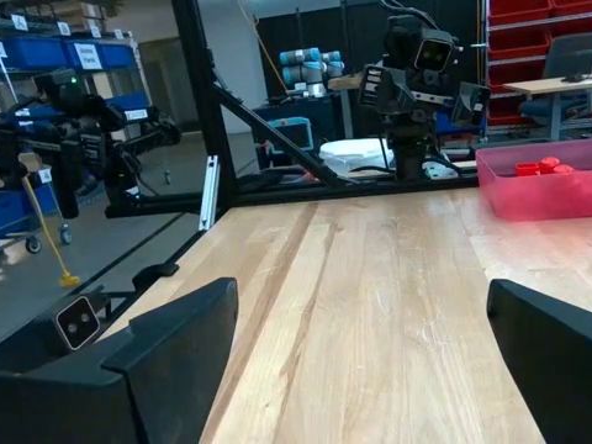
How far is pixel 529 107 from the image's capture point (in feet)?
10.65

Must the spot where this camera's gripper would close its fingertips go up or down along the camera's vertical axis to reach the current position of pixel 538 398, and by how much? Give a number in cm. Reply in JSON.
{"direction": "down", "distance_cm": 1.9}

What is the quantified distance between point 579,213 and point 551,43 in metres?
3.62

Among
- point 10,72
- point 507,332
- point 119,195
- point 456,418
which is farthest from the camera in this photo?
point 10,72

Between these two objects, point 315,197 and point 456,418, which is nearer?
point 456,418

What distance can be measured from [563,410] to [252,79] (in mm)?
4168

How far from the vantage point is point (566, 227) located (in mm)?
493

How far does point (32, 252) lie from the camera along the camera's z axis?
3.32 metres

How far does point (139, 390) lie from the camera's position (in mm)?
63

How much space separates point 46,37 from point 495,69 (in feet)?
12.97

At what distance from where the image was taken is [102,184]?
35.59 inches

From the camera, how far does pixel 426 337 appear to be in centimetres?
34.8

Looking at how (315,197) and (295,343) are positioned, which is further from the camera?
(315,197)

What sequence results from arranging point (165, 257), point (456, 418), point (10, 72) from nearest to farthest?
point (456, 418), point (165, 257), point (10, 72)

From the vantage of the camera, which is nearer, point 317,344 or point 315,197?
point 317,344

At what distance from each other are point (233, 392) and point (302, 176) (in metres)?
0.57

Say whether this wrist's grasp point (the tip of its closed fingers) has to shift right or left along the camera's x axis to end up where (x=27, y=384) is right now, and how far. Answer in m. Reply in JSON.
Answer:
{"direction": "left", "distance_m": 0.048}

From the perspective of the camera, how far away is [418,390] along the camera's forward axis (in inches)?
11.65

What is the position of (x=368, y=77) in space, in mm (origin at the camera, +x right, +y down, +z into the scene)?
(102, -203, 553)

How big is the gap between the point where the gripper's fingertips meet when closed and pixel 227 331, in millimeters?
38

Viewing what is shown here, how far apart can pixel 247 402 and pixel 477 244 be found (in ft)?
1.12

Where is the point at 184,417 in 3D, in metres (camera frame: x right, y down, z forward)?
(-0.021, 0.037, 0.078)

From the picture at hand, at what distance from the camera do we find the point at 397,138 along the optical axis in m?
0.71

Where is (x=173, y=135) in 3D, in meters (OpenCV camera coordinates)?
(-0.280, -0.200, 0.944)

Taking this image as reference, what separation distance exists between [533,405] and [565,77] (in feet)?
13.52

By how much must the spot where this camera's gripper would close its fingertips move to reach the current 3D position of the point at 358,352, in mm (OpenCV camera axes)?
(36, 96, 240)

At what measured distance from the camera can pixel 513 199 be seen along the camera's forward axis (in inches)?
20.79
